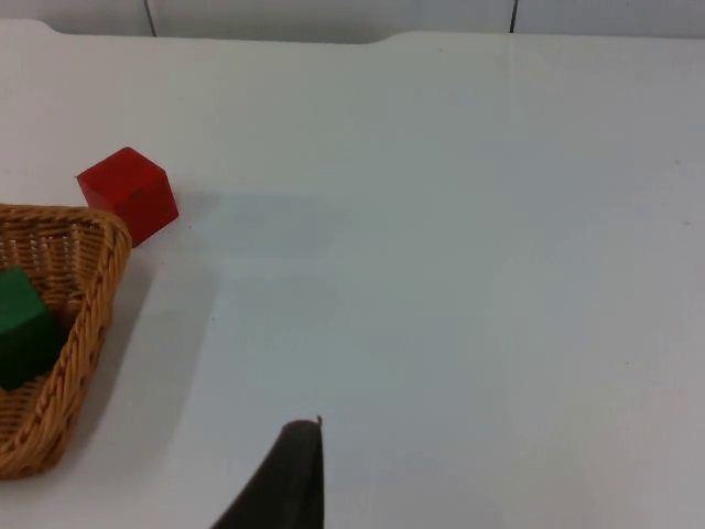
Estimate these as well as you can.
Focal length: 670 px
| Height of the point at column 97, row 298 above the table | 6.7 centimetres |
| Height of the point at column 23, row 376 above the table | 1.8 centimetres |
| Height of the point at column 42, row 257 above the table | 3.4 centimetres |
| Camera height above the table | 38.7 centimetres |
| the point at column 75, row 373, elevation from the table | 6.3 centimetres |
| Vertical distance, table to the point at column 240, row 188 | 0.0 centimetres |
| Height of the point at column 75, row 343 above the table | 6.4 centimetres |
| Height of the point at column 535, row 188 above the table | 0.0 centimetres |
